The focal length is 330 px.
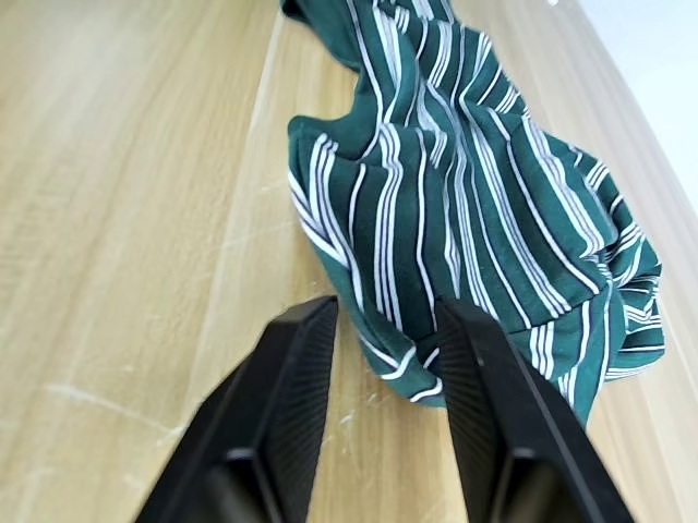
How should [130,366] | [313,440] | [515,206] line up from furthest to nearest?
1. [515,206]
2. [130,366]
3. [313,440]

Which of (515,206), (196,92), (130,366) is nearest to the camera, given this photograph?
(130,366)

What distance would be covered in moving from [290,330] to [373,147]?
0.146 metres

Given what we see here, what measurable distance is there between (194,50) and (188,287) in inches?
5.53

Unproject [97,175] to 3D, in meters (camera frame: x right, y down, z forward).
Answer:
(-0.102, -0.041, 0.131)

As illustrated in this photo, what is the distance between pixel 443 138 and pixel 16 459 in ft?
0.809

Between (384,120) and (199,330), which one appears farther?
(384,120)

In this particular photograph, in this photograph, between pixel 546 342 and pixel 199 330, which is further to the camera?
pixel 546 342

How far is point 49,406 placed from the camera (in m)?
0.097

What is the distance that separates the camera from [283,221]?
6.18 inches

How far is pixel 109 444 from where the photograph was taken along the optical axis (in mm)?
100

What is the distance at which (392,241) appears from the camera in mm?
161

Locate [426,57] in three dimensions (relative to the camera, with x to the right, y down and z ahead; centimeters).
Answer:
(5.6, -17.3, 25.9)

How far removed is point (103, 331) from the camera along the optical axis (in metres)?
0.110

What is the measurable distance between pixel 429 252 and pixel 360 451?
94mm

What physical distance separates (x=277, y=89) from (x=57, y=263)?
0.476 ft

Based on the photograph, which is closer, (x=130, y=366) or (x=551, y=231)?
(x=130, y=366)

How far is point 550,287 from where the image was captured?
19.8 cm

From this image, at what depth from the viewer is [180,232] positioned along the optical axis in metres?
0.137

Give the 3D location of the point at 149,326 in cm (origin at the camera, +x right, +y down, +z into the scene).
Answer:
(-7.2, 1.7, 11.7)

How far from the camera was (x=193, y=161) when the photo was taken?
0.505 ft

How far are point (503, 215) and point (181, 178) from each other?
19.0cm

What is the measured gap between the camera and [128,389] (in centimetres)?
10.7
